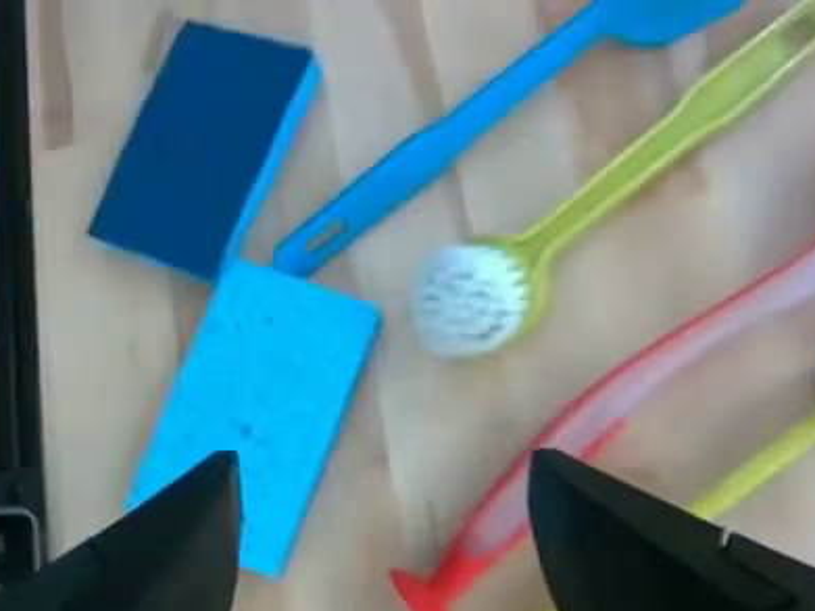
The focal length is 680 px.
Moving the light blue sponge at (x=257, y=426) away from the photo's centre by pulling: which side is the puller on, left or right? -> left
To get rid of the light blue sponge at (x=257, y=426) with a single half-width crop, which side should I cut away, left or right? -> left
